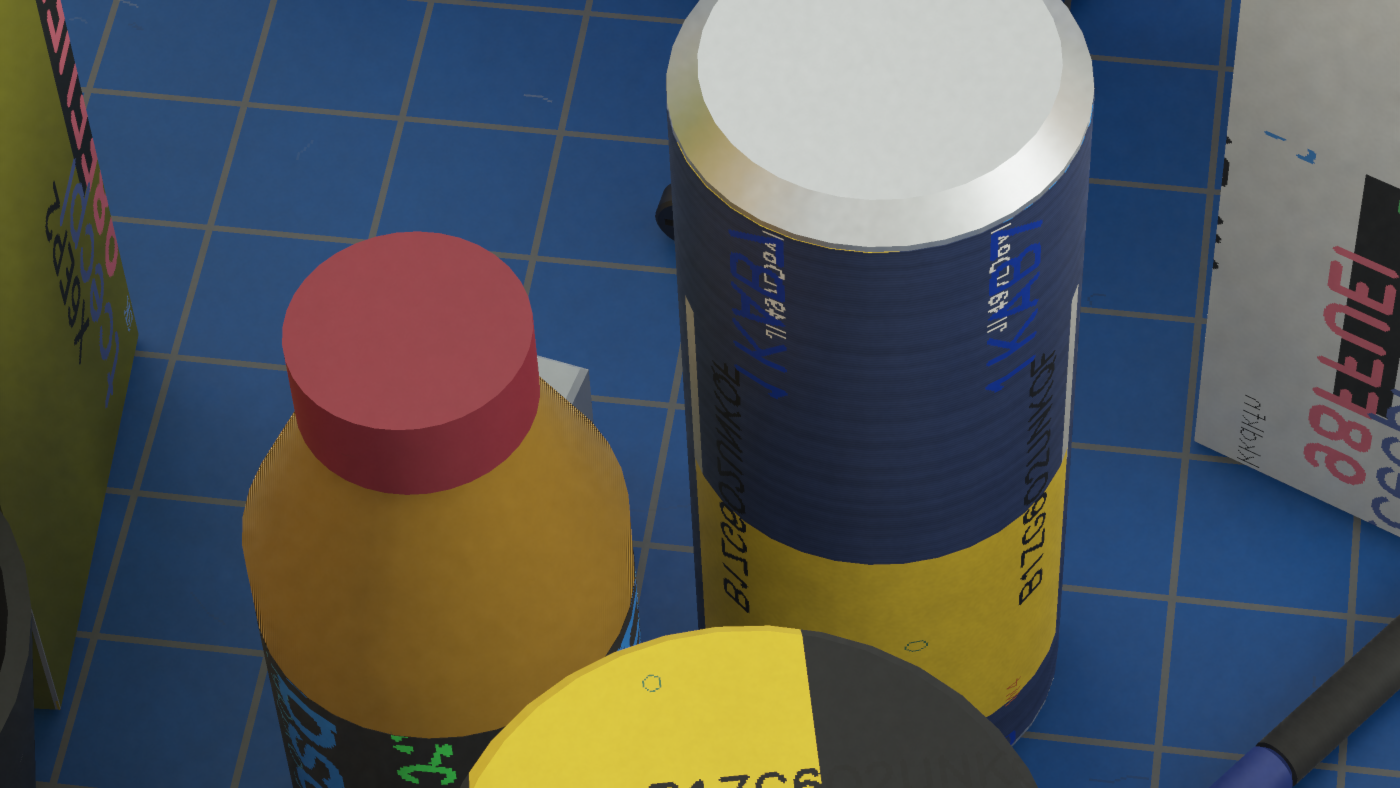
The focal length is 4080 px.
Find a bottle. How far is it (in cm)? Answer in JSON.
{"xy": [426, 520], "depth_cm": 49.2}
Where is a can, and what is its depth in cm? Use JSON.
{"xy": [884, 323], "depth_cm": 50.2}
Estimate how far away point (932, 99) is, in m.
0.498
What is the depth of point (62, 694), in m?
0.609
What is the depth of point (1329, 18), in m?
0.543
